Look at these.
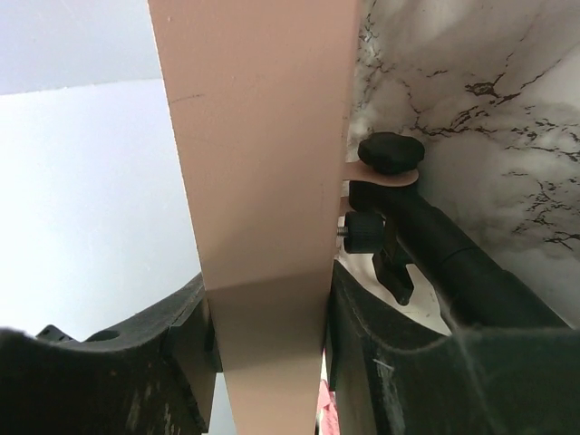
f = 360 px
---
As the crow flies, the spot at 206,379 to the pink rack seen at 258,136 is 0.067 m.
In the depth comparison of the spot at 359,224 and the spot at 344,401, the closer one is the spot at 344,401.
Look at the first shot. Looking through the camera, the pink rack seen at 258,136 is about 0.074 m away.
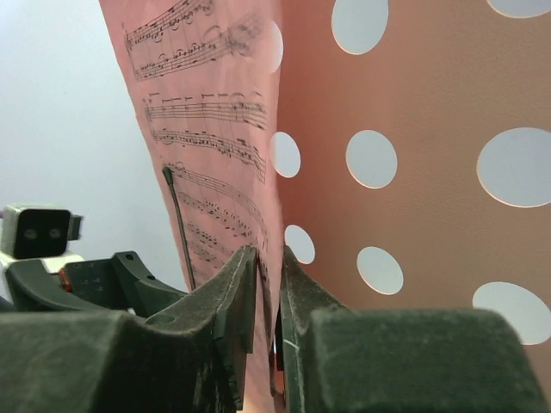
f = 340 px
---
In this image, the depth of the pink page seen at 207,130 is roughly 0.147 m.
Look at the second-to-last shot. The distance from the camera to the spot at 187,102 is 0.069 m.
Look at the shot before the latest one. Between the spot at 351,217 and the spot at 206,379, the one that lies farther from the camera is the spot at 351,217.
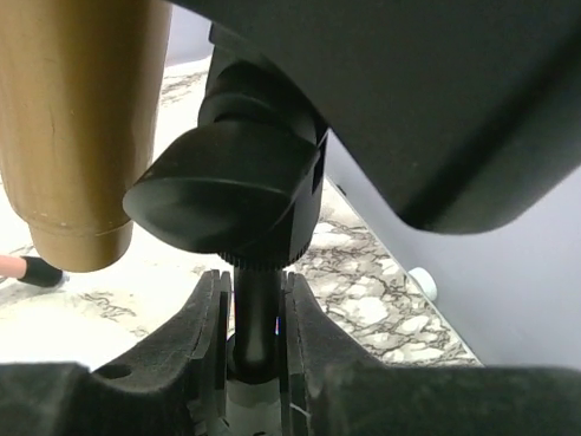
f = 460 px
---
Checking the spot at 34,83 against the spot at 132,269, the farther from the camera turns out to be the spot at 132,269.
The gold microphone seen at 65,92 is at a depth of 0.074 m.
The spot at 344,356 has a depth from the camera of 0.081 m.
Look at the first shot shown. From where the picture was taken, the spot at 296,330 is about 0.113 m away.
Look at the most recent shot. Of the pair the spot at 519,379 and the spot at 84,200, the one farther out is the spot at 84,200.
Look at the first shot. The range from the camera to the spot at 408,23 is 0.164 m.
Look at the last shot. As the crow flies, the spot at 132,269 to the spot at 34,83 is 0.279 m.
